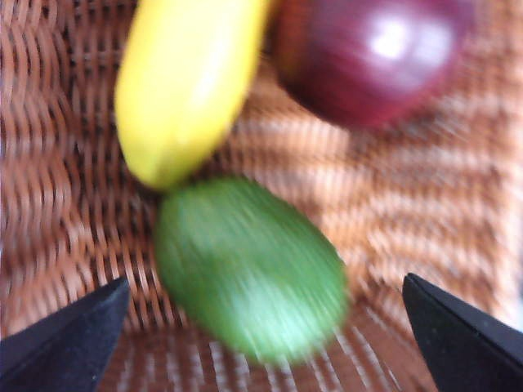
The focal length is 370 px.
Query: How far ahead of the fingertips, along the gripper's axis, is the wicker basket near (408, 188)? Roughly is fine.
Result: Around 0.05 meters forward.
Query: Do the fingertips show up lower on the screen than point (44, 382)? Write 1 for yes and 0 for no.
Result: 0.
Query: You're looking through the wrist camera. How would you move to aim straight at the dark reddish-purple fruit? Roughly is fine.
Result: Shift it 0.03 meters right and 0.07 meters up.
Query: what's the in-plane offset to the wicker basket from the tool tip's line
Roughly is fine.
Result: Correction is 0.06 meters right and 0.02 meters up.
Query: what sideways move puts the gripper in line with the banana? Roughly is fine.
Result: It's 0.03 meters left.
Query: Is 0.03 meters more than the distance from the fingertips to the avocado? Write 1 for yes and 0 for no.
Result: 1
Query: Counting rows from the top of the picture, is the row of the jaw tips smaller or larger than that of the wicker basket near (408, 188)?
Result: The row number is larger for the jaw tips.
